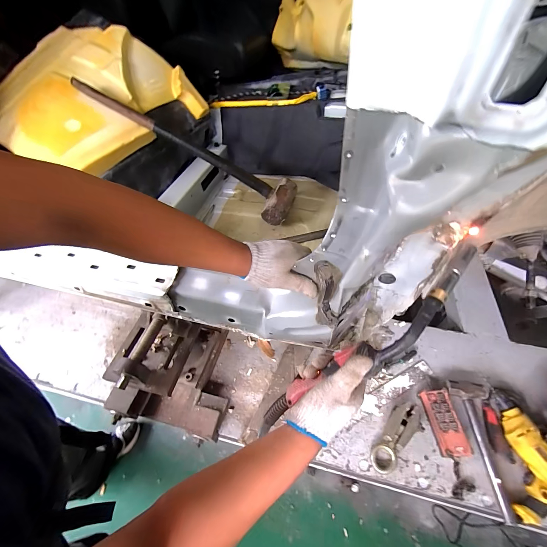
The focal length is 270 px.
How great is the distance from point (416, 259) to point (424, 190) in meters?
0.239

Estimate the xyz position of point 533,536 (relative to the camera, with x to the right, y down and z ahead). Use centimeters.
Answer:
(95.4, 96.5, 98.7)

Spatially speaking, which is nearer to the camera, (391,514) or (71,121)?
(71,121)

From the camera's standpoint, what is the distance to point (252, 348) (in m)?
0.921

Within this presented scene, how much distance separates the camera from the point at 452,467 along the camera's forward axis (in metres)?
0.694

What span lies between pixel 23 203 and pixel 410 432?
905 millimetres

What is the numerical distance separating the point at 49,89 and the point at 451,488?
4.714 ft

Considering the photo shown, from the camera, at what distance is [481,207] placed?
0.362 meters

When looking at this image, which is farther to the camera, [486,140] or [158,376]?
[158,376]

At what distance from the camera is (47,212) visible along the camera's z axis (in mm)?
271

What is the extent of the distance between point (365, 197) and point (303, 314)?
0.212 meters

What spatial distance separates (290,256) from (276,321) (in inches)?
4.84

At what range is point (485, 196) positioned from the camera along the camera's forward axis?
349mm

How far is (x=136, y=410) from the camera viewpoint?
77.1cm

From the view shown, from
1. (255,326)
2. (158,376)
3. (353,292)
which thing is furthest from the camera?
(158,376)

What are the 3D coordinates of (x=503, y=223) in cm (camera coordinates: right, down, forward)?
(49.4, -10.7, 57.7)

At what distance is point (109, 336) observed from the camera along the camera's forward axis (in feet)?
3.188

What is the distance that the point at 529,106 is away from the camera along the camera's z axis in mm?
169

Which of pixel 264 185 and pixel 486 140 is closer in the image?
pixel 486 140

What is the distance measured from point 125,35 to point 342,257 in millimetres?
928

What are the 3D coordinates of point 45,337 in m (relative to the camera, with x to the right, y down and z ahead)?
(-0.823, 0.232, 0.971)

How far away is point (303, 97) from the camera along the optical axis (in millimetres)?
867

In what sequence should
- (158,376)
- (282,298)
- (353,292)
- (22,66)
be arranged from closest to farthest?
(353,292) < (282,298) < (158,376) < (22,66)
